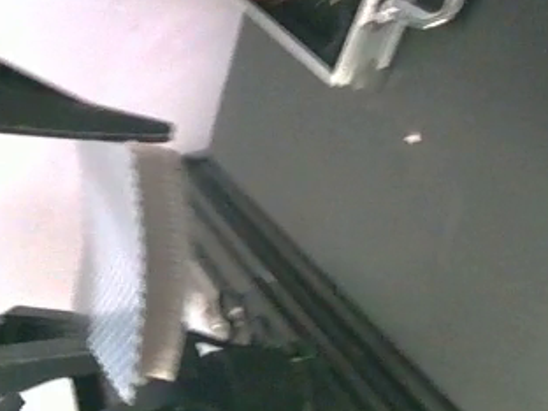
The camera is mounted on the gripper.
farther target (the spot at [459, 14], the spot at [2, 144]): The spot at [2, 144].
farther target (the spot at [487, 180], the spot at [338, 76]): The spot at [338, 76].
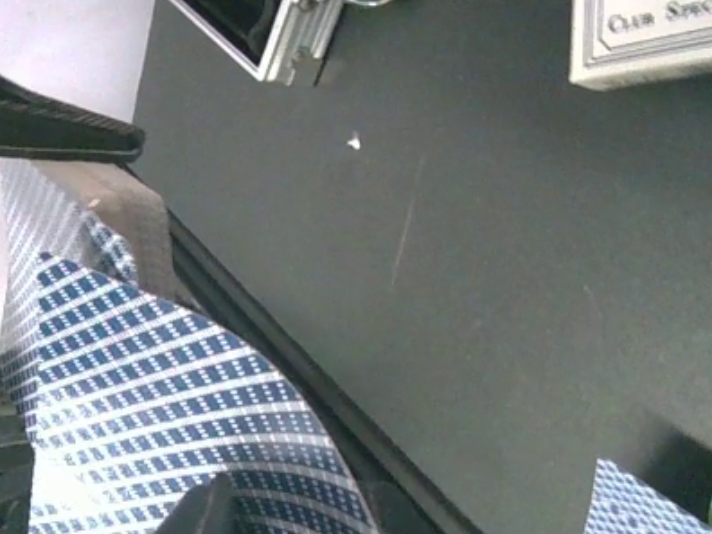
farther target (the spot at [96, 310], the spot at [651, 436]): The spot at [651, 436].
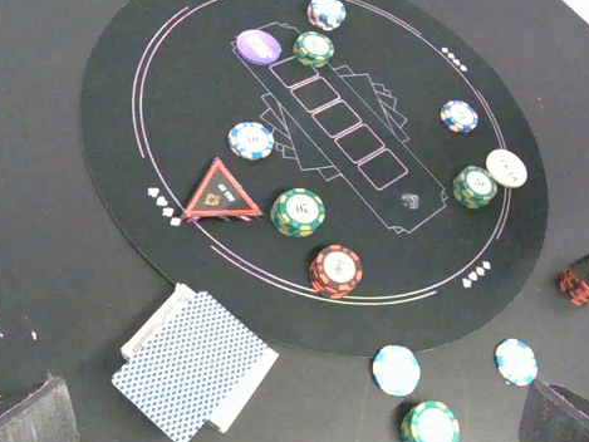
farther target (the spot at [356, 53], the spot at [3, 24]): The spot at [356, 53].
